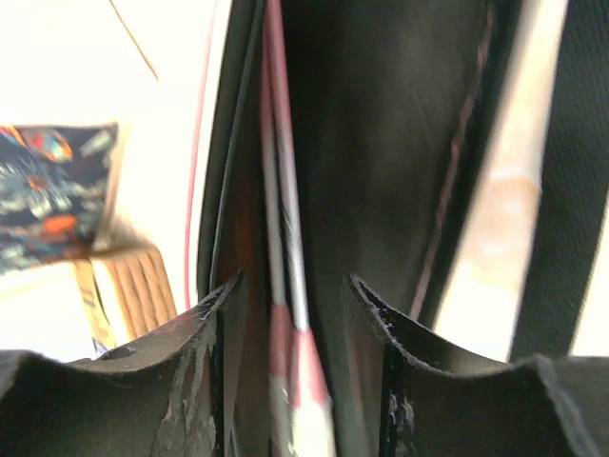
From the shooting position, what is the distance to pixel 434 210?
151 millimetres

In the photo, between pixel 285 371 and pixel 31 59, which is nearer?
pixel 285 371

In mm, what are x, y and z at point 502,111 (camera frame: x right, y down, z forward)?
(67, -40, 124)

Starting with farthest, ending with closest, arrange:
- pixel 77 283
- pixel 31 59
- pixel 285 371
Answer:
1. pixel 77 283
2. pixel 31 59
3. pixel 285 371

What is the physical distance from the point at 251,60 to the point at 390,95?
0.06m

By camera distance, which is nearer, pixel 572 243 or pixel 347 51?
pixel 572 243

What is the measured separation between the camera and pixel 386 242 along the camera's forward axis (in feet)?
0.56

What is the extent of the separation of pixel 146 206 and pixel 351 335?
28.9 cm

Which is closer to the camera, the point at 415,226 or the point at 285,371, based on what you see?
the point at 415,226

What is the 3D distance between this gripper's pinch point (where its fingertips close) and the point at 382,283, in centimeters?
4.9

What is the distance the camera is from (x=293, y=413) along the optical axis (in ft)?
0.66

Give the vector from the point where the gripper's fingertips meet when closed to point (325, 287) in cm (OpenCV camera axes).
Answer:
(1.5, 0.9, 4.7)

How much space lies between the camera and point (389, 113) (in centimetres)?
15.3

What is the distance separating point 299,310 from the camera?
0.623 feet

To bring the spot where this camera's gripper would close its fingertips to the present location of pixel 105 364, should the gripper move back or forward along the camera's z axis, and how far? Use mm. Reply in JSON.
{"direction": "back", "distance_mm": 85}

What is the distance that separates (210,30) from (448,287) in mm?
196

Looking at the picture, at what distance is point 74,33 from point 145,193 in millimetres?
137

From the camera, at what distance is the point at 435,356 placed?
0.238 feet

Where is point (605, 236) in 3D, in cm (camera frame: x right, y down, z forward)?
(9.3, 0.2, 11.4)

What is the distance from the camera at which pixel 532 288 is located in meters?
0.13

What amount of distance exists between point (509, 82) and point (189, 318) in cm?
12.2

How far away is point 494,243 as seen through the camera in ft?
0.45

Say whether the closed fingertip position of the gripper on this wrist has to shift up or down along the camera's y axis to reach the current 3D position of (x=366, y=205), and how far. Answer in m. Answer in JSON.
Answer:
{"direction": "up", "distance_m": 0.032}

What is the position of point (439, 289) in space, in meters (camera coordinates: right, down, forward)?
(0.058, 0.025, 0.159)

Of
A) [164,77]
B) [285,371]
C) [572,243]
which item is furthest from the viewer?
[164,77]

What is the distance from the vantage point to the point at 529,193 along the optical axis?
0.12m

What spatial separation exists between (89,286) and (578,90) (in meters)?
0.42
